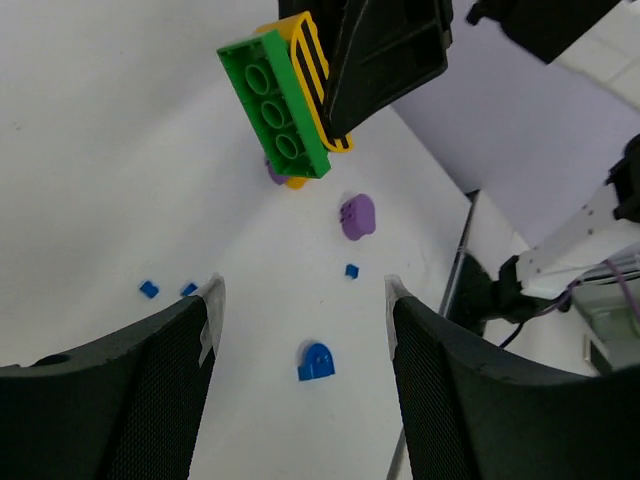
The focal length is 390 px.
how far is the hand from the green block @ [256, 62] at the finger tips 0.091 meters
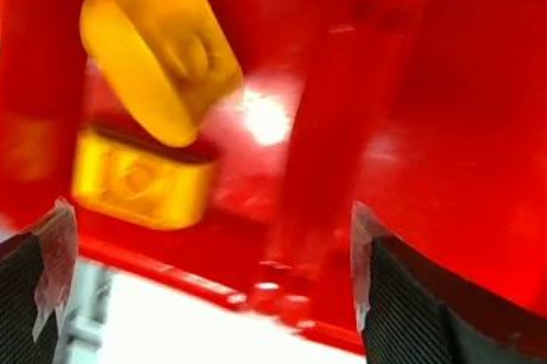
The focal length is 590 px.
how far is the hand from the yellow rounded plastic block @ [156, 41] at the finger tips 0.086 meters
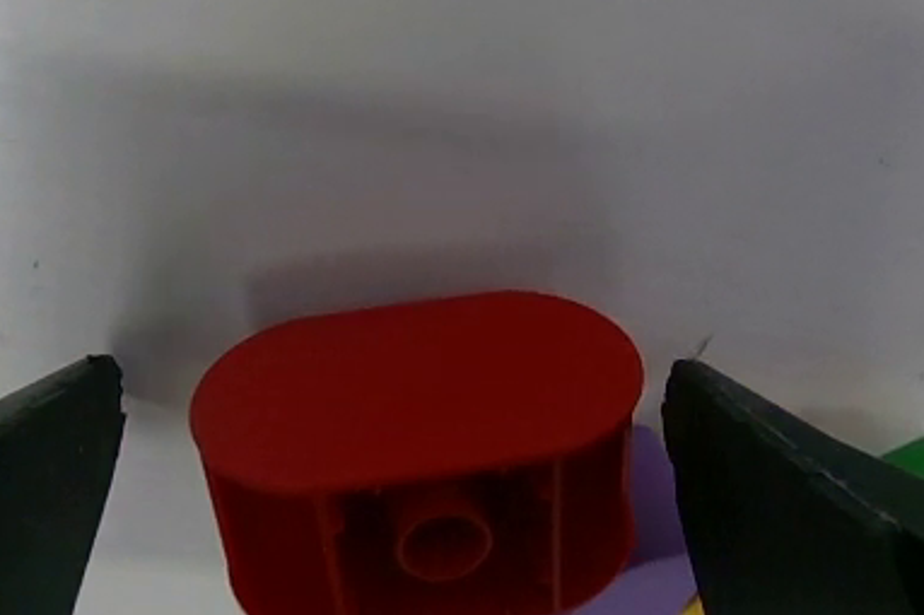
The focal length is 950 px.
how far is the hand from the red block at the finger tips 0.031 meters
